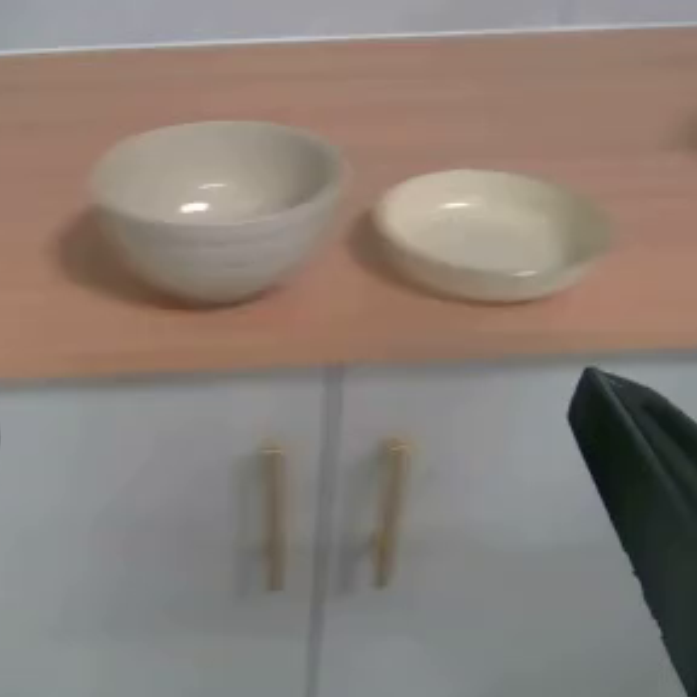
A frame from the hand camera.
Width of the cream bowl near (219, 187) greater than 0.3m?
(A) Yes
(B) No
Answer: B
